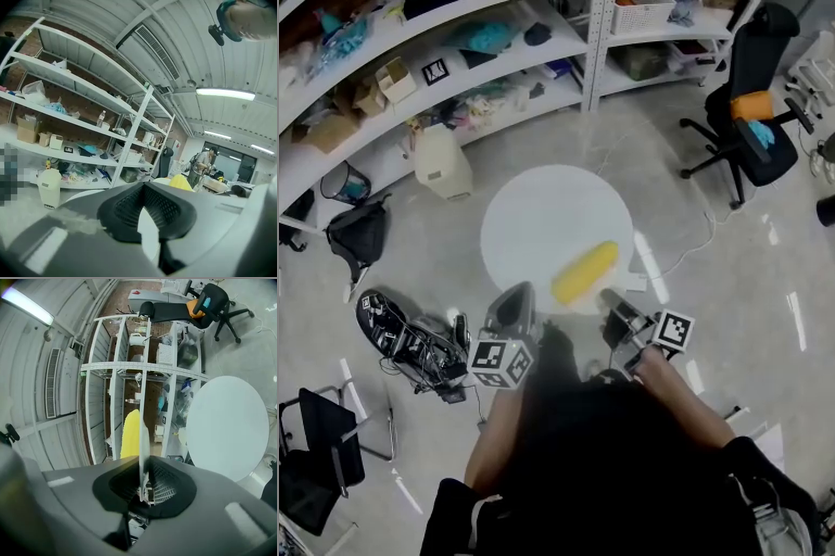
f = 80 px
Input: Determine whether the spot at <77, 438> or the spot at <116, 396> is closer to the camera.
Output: Of the spot at <77, 438> and the spot at <116, 396>, the shallower in depth is the spot at <116, 396>.
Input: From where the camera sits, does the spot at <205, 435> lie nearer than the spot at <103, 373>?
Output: Yes.
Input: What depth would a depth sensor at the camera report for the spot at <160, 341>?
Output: The distance between the camera and the spot at <160, 341> comes out to 42.1 inches.
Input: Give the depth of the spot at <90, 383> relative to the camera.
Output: The range from the camera to the spot at <90, 383> is 45.2 inches.
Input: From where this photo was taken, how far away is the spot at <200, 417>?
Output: The distance between the lens and the spot at <200, 417> is 15.2 inches.
